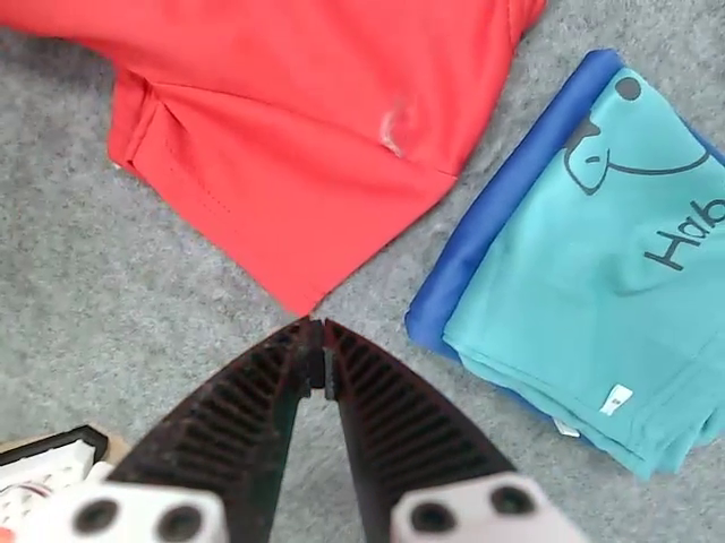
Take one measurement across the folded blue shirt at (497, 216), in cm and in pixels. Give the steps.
True size ≈ 15.4 cm
Edges: (425, 346), (591, 52)
Apparent size = sqrt((591 - 425)^2 + (346 - 52)^2) = 338 px
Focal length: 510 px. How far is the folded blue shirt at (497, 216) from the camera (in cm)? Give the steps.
Depth = focal length * true size / apparent size = 510 * 15.4 / 338 = 23.2 cm
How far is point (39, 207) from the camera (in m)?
0.237
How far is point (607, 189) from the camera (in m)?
0.230
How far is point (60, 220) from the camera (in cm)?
23.9
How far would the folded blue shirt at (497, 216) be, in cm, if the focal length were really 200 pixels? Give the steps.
Depth = focal length * true size / apparent size = 200 * 15.4 / 338 = 9.1 cm
